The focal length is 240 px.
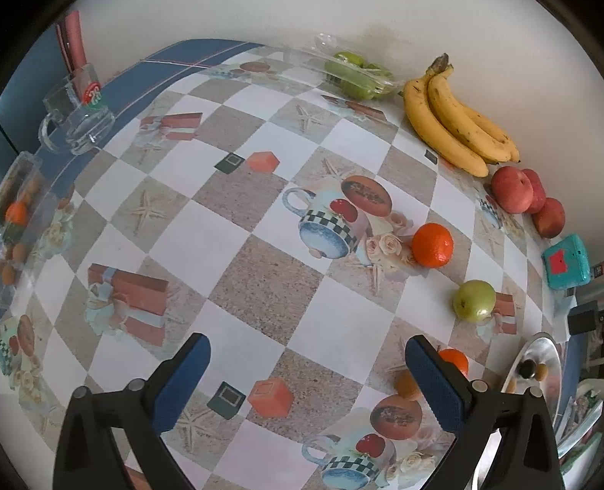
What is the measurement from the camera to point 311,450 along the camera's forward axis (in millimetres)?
122

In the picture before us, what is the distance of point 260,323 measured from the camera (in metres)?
0.159

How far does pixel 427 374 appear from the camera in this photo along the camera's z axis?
76 mm

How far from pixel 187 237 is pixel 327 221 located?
11.9 cm

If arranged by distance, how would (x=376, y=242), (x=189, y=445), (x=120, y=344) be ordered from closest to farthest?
(x=189, y=445) < (x=120, y=344) < (x=376, y=242)

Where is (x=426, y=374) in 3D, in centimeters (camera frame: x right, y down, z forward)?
(5.2, 5.3, 7.7)

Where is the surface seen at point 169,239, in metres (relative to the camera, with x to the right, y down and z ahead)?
(-0.109, -0.007, 0.173)

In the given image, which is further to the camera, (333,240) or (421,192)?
(421,192)

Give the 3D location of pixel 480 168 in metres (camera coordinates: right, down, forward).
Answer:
(0.247, -0.114, 0.246)

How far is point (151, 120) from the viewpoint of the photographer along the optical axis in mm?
227

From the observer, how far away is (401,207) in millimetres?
218

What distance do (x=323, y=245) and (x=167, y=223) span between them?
0.443 feet

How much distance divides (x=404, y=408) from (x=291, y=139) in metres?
0.278

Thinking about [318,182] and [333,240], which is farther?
[318,182]

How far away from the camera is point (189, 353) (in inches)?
3.20

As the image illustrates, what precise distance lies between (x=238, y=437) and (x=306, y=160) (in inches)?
9.79

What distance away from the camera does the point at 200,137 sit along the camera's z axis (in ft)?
0.721

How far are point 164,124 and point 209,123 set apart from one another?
63 millimetres

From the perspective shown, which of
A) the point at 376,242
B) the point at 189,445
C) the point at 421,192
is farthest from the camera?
the point at 421,192

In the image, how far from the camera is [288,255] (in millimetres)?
183

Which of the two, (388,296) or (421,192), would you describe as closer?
(388,296)

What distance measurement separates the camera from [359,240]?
0.647ft

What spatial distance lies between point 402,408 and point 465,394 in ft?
0.410
